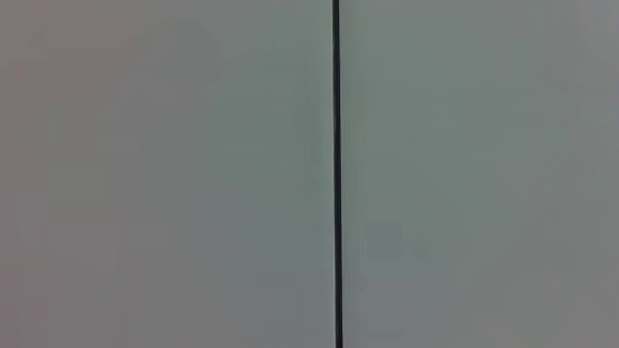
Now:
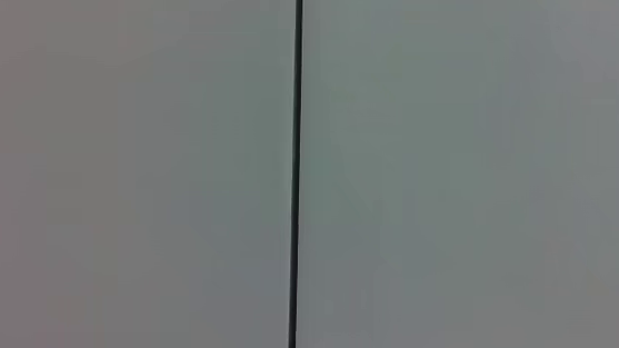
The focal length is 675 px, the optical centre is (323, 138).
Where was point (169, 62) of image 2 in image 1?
[214, 59]
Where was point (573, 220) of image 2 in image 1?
[610, 201]
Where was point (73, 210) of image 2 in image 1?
[129, 202]
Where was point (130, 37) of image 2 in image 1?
[176, 36]
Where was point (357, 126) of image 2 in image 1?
[395, 114]
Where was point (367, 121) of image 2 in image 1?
[405, 110]
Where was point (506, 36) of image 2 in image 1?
[538, 23]
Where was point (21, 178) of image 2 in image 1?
[79, 172]
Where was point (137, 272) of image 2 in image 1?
[190, 259]
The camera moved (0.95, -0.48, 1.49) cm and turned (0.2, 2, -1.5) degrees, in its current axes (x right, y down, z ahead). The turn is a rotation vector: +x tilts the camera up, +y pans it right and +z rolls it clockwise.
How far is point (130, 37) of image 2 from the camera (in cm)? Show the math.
In image 1: (176, 36)
Lens distortion: small
With the camera's turn undone = (176, 36) rotated by (-0.2, -2, 1.5) degrees = (154, 33)
Shift in x = 154 − 130 = 24 px
Pixels from centre = 154 − 323 = -169 px
Depth = (focal length × move right − pixels from centre × move ahead) ÷ shift = (675 × 0.95 − (-169) × 1.49) ÷ 24 = (641.25 − (-251.81)) ÷ 24 = 893.06 ÷ 24 = 37.2 cm
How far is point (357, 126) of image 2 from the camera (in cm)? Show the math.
In image 1: (395, 114)
Lens distortion: small
With the camera's turn undone = (395, 114) rotated by (-0.2, -2, 1.5) degrees = (372, 118)
Shift in x = 372 − 357 = 15 px
Pixels from centre = 372 − 323 = 49 px
Depth = (focal length × move right − pixels from centre × move ahead) ÷ shift = (675 × 0.95 − 49 × 1.49) ÷ 15 = (641.25 − 73.01) ÷ 15 = 568.24 ÷ 15 = 37.9 cm
